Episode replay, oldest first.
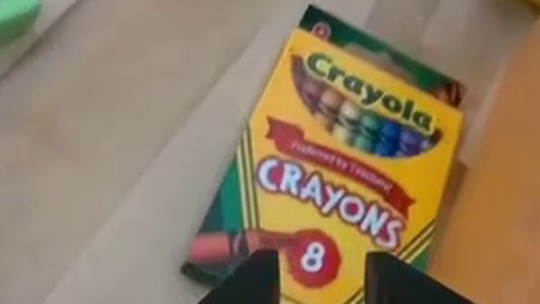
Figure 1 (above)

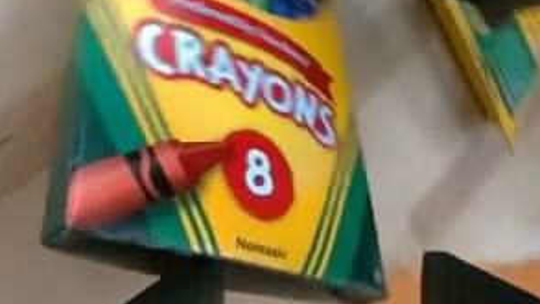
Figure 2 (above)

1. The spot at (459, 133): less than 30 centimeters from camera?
Yep.
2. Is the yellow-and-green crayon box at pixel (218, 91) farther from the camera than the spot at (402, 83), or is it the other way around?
The spot at (402, 83) is more distant.
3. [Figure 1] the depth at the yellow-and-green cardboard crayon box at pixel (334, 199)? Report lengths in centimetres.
Approximately 18.7 centimeters.
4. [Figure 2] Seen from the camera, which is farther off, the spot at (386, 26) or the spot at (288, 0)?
The spot at (386, 26), I'd say.
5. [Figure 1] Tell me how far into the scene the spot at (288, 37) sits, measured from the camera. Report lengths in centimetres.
21.6 centimeters, roughly.
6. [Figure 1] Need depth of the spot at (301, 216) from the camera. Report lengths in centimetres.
Somewhere near 18.1 centimeters.
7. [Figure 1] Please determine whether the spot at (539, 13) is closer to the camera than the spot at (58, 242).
Nope.
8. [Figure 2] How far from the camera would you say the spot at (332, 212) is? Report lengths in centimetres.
12.7 centimeters from the camera.
